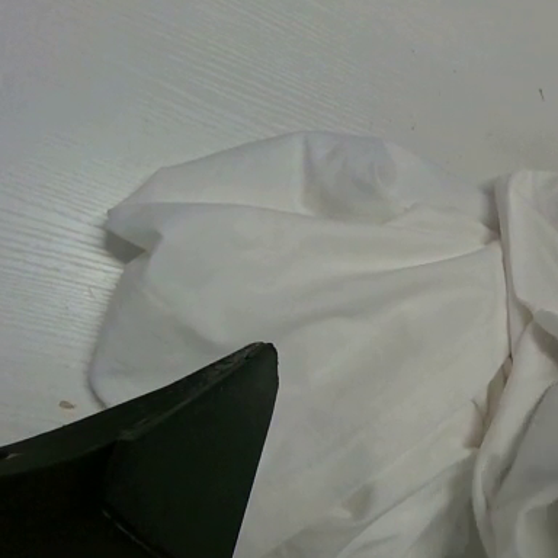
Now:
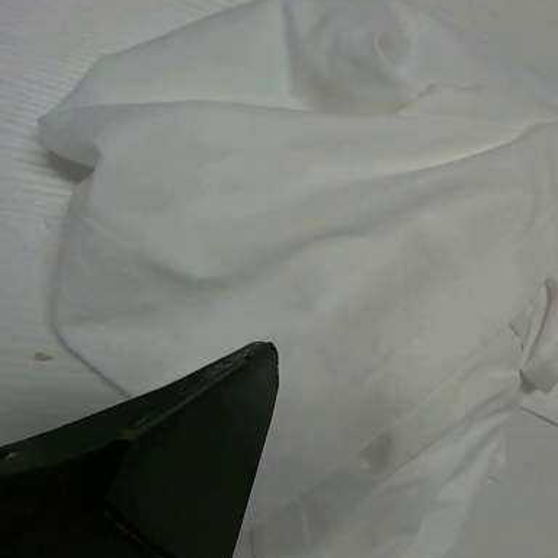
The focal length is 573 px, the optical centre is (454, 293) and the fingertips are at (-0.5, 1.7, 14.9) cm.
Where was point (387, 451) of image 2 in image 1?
[367, 501]
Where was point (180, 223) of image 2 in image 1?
[212, 296]
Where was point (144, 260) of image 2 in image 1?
[179, 324]
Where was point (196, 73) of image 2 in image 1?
[233, 184]
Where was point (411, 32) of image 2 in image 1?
[400, 164]
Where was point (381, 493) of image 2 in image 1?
[358, 546]
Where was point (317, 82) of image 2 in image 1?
[326, 196]
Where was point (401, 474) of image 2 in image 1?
[377, 529]
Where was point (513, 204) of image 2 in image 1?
[476, 299]
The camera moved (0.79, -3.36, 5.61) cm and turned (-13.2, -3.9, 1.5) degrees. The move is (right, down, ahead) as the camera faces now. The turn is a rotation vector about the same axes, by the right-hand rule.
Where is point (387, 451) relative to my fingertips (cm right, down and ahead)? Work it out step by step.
Same point in image 1: (367, 501)
Lens distortion: small
With the camera's turn undone = (367, 501) rotated by (13.2, 3.9, -1.5) degrees = (414, 361)
Shift in y = 361 − 451 = -90 px
Pixels from centre = 361 − 293 = 68 px
Depth = (focal length × move down − pixels from centre × move ahead) / shift = (573 × (-3.36) − 68 × 5.61) / (-90) = (-1925.28 − 381.48) / (-90) = -2306.76 / (-90) = 25.6 cm
Right of the camera = (x − centre x) × depth / focal length = (387 − 454) × 25.6 / 573 = -3.0 cm
Down from the camera = (y − centre y) × depth / focal length = (451 − 293) × 25.6 / 573 = 7.1 cm
From the fingertips = (right, down, depth) − fingertips = (-3.0, 7.1, 25.6) − (-0.5, 1.7, 14.9) = (-2.5, 5.4, 10.7) cm
Between the fingers? no
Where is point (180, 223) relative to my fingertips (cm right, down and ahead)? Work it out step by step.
Same point in image 1: (212, 296)
Lens distortion: small
With the camera's turn undone = (212, 296) rotated by (13.2, 3.9, -1.5) degrees = (250, 169)
Shift in x = 250 − 180 = 70 px
Pixels from centre = 250 − 454 = -204 px
Depth = (focal length × move right − pixels from centre × move ahead) / shift = (573 × 0.79 − (-204) × 5.61) / 70 = (452.67 − (-1144.44)) / 70 = 1597.11 / 70 = 22.8 cm
Right of the camera = (x − centre x) × depth / focal length = (180 − 454) × 22.8 / 573 = -10.9 cm
Down from the camera = (y − centre y) × depth / focal length = (223 − 293) × 22.8 / 573 = -2.8 cm
From the fingertips = (right, down, depth) − fingertips = (-10.9, -2.8, 22.8) − (-0.5, 1.7, 14.9) = (-10.4, -4.5, 7.9) cm
Between the fingers? no
